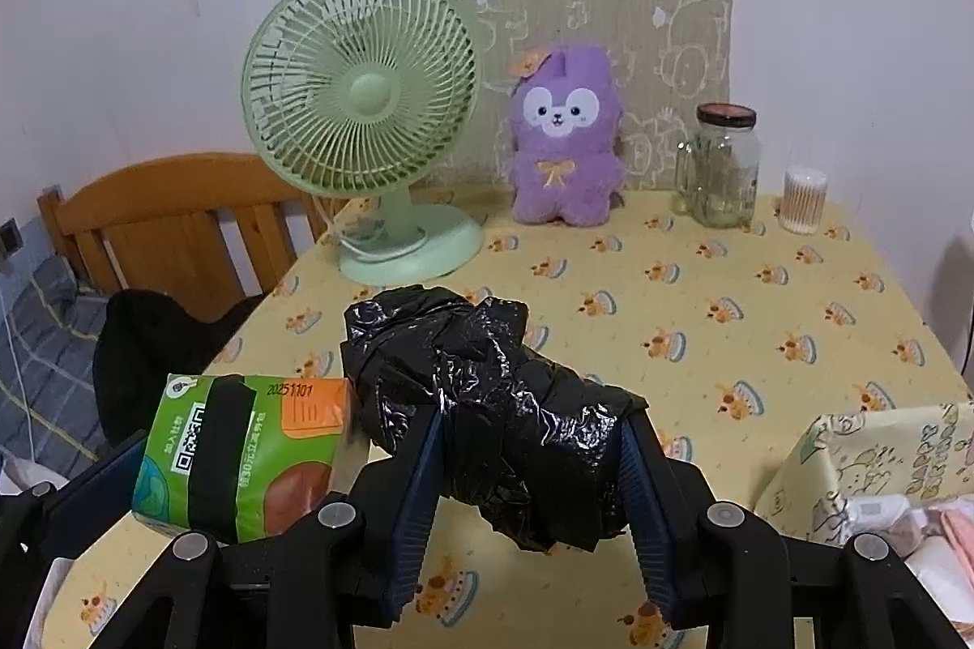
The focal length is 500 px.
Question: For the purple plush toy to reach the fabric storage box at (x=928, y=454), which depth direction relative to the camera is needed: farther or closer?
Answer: closer

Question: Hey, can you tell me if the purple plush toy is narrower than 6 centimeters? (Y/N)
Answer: N

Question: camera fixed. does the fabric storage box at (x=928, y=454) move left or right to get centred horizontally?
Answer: left

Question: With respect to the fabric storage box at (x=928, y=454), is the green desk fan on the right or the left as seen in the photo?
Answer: left

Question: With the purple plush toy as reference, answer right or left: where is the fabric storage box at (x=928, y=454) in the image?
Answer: right

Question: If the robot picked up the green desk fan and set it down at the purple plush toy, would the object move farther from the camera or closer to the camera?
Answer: farther

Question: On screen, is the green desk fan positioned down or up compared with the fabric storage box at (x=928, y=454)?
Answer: up

